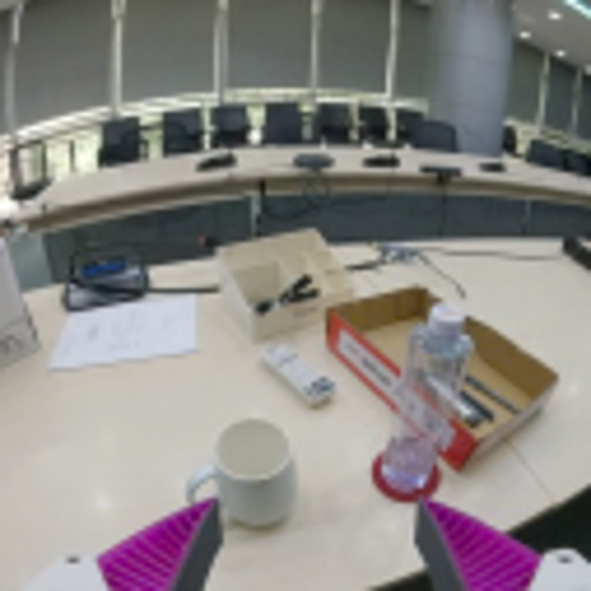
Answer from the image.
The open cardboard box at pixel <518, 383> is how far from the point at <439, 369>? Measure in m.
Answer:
0.365
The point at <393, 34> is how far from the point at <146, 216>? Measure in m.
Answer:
5.406
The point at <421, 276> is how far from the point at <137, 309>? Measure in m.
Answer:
0.659
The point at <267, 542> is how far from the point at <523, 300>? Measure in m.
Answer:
0.819
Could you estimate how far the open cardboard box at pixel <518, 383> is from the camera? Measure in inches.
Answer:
23.4
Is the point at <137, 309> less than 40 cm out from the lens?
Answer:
no
